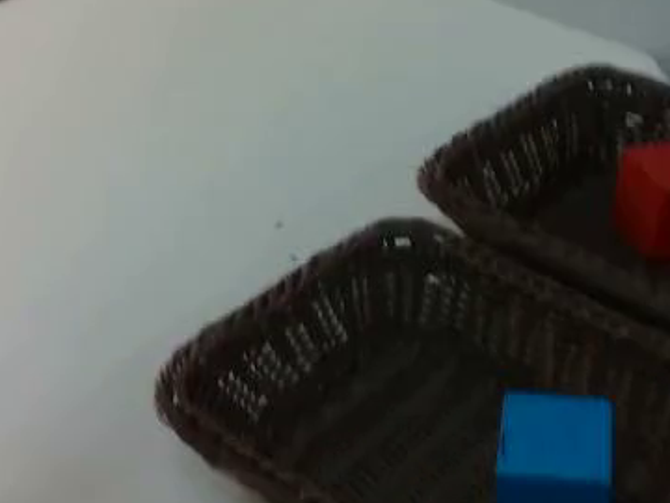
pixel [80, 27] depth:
0.977m
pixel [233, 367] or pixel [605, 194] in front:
Pixel [233, 367]
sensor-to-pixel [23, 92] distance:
0.890m
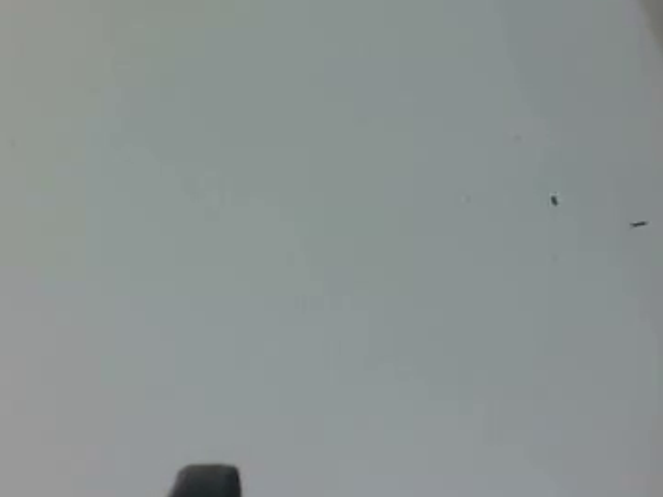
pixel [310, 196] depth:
0.534m
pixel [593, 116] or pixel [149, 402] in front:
Pixel [149, 402]
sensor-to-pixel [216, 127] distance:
0.565m
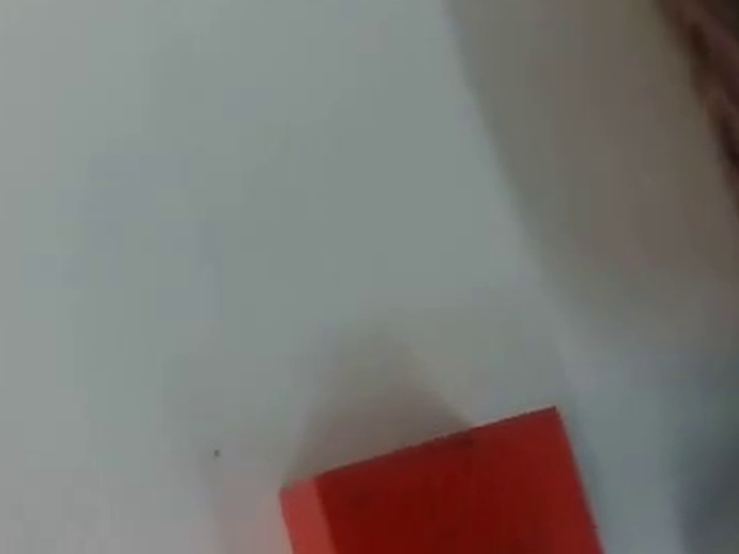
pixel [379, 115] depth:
0.299m
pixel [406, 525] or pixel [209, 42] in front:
Pixel [406, 525]
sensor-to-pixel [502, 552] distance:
0.228m
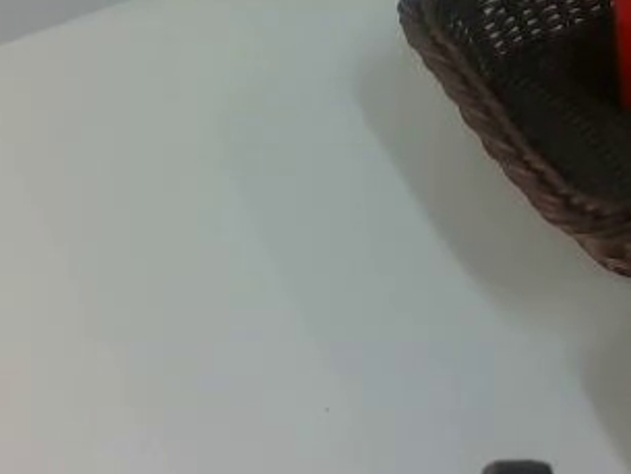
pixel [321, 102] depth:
0.647m
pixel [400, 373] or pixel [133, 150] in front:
Pixel [400, 373]
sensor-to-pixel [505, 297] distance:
0.547m
